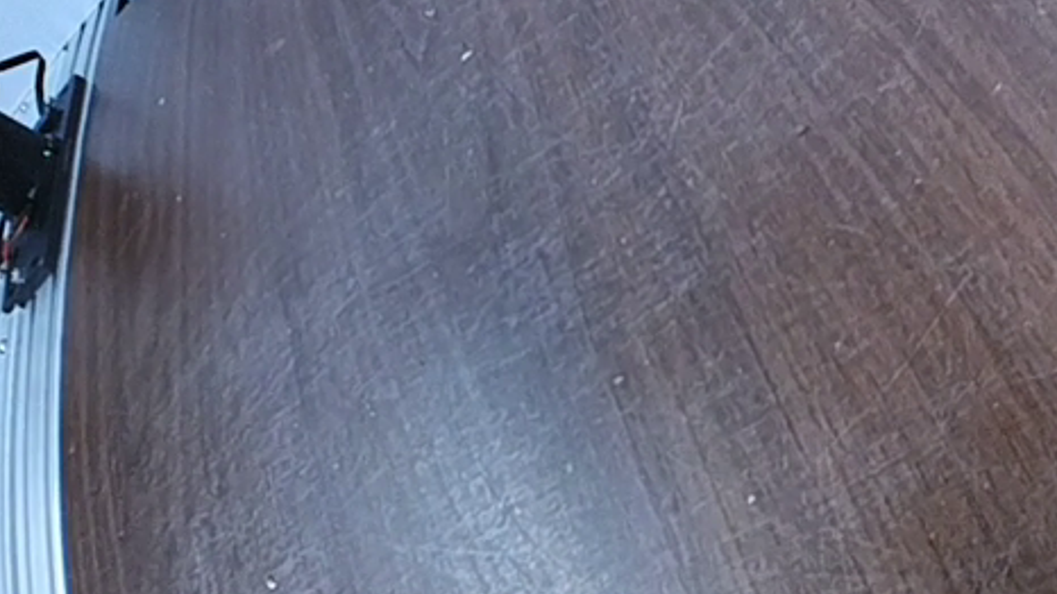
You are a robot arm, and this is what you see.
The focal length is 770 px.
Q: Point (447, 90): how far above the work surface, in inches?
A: 0.0
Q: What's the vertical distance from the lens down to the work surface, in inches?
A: 6.7
